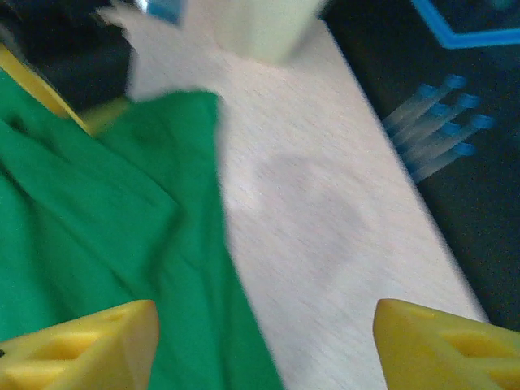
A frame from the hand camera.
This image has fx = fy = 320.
Say whether the cloth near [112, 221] is less than 38 centimeters from the pincer tips.
Yep
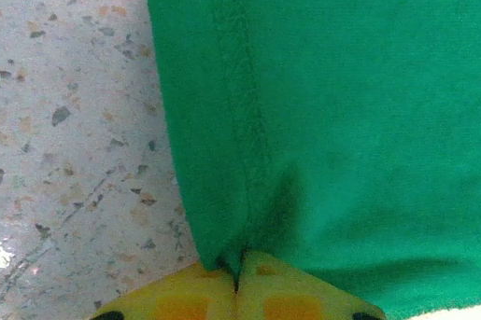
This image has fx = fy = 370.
Say whether the green cloth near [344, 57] is less than 3 centimeters from the pincer tips.
Nope
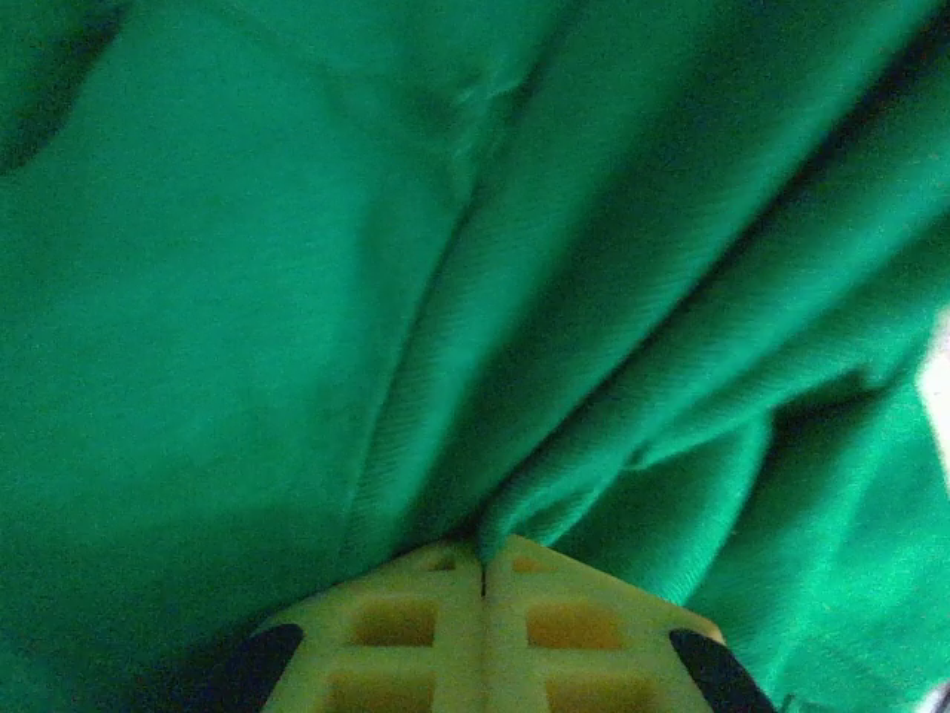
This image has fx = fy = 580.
Say whether the green cloth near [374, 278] is less than 3 centimeters from the pincer tips.
Nope
